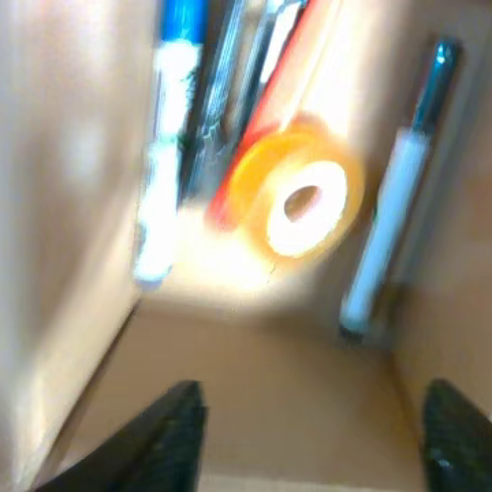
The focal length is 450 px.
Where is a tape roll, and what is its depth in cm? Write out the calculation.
Position in the image: (295, 186)
Endpoints: (252, 245), (337, 143)
Span in the image = √((337 - 252)² + (245 - 143)²) = 133 px
True span ≈ 5.5 cm
Distance = focal length · true span / span in the image = 450 · 5.5 / 133 = 18.6 cm
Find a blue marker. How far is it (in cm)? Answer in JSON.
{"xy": [183, 25], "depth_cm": 16.1}
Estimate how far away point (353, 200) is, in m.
0.196
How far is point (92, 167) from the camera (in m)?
0.191
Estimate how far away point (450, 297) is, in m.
0.172
